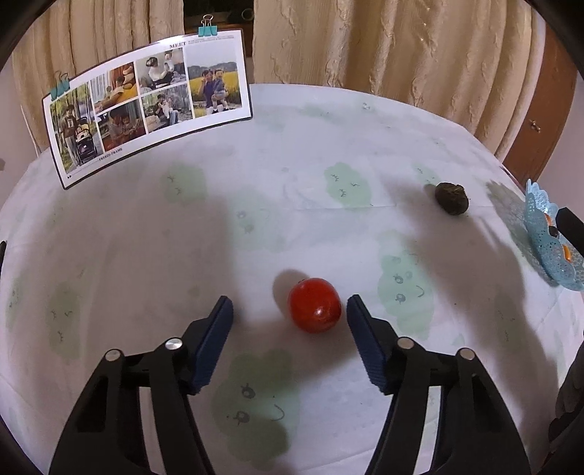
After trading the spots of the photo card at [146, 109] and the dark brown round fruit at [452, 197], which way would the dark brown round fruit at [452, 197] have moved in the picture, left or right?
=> Left
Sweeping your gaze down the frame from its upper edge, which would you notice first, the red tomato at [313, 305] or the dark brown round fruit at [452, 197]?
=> The dark brown round fruit
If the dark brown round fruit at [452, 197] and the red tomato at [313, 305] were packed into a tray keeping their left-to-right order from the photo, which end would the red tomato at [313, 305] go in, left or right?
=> Left
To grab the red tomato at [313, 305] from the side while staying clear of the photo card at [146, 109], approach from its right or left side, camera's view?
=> Right
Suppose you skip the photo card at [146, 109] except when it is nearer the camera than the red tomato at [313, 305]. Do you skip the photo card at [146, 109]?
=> Yes
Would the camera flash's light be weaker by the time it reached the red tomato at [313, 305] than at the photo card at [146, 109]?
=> No
